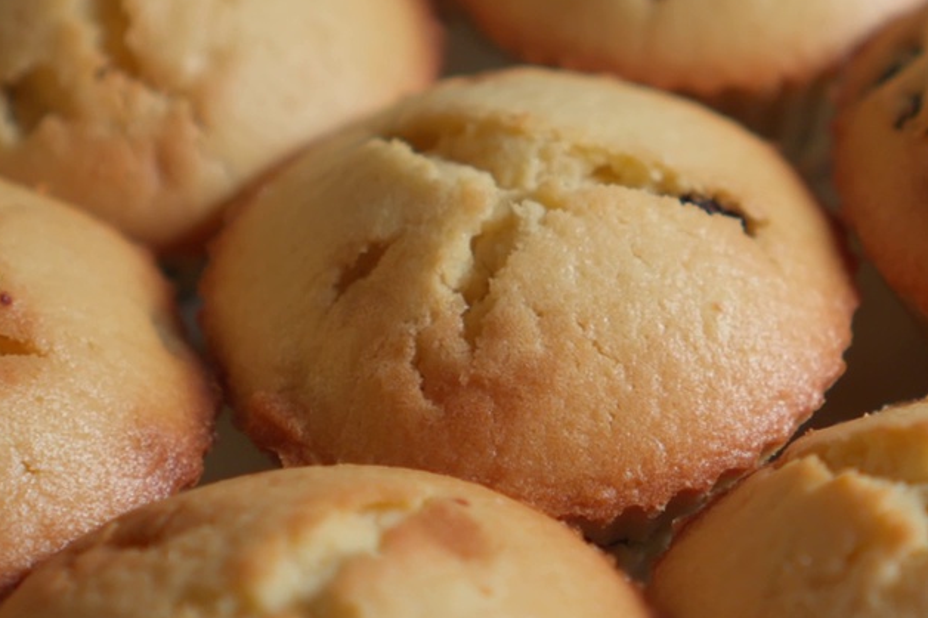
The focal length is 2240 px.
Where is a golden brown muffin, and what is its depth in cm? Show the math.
Pixel: (531, 296)
Edge pixels: (203, 284), (854, 302)
Apparent size = √((854 − 203)² + (302 − 284)²) = 651 px
Physical size ≈ 6.9 cm
Depth = focal length × physical size ÷ apparent size = 2240 × 6.9 ÷ 651 = 23.7 cm
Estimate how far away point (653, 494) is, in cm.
22.8
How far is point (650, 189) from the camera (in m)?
0.24
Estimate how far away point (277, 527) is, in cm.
20.0
